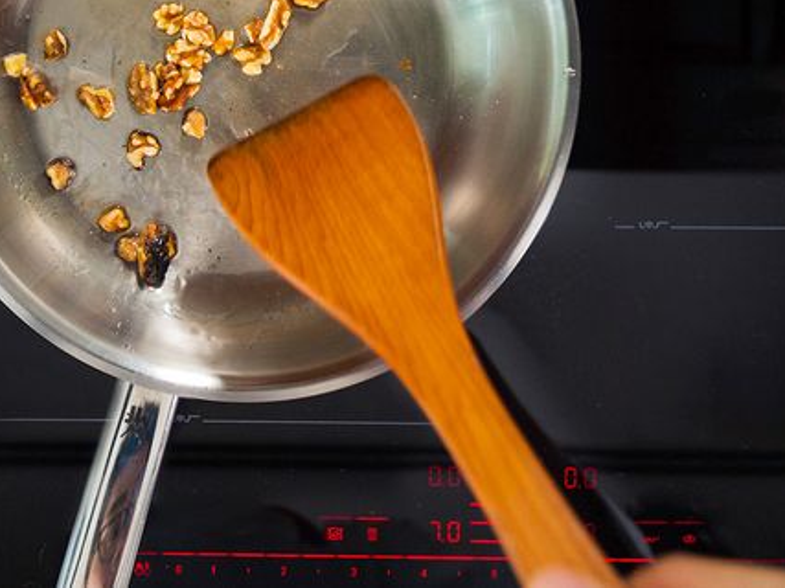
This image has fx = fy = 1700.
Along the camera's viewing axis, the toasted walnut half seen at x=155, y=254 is seventy centimetres out.
